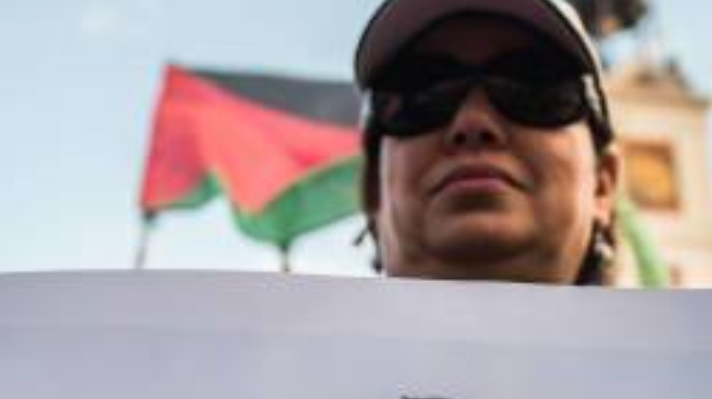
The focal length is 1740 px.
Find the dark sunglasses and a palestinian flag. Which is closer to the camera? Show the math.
Dark sunglasses: pixel (501, 86), depth ≈ 111.3 cm
Palestinian flag: pixel (255, 151), depth ≈ 472.5 cm
Comparison: 111.3 < 472.5
Closer: dark sunglasses
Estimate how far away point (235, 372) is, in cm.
85.0
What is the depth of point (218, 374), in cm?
84.9
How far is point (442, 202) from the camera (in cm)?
106.7
